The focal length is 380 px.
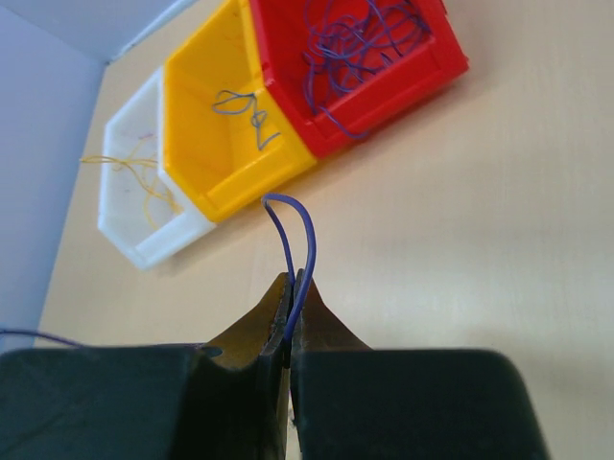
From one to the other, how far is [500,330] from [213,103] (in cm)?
34.5

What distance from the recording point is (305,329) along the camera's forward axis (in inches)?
3.50

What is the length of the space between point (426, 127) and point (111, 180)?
0.330 m

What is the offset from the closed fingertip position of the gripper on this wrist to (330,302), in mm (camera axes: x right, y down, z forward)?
(21, 33, 135)

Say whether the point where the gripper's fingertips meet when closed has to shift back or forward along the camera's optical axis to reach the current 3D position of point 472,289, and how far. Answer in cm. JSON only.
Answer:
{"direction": "forward", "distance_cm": 7.6}

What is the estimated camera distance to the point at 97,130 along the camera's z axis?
0.685 meters

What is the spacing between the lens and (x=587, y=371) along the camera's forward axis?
183 millimetres

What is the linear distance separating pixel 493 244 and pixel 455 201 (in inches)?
1.48

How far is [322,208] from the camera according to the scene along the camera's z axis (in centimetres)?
31.2

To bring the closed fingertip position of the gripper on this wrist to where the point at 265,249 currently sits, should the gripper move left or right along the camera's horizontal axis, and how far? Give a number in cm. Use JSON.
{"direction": "left", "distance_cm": 3.4}

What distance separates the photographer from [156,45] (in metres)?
0.615

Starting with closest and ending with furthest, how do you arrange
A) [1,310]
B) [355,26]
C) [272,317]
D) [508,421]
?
[508,421] → [272,317] → [355,26] → [1,310]

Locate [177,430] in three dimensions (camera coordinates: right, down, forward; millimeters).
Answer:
(-11, 16, 30)

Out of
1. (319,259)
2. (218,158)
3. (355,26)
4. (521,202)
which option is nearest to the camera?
(521,202)

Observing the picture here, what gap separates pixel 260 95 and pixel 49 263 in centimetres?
62.2

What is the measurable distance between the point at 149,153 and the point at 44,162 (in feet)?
1.244

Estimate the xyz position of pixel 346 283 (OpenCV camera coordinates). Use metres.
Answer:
(0.028, 0.037, 0.279)

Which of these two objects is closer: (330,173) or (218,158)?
(330,173)

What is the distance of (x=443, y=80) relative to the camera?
9.51 inches

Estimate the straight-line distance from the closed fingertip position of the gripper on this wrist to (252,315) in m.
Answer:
0.051

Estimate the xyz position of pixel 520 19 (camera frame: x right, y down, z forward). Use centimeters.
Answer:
(14.0, -14.1, 24.8)

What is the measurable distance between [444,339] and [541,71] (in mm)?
176

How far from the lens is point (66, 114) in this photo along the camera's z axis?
0.724 m

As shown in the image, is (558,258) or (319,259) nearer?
(558,258)

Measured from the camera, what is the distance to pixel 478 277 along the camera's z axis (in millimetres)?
225

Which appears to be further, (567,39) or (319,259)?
(319,259)

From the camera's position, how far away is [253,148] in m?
0.379
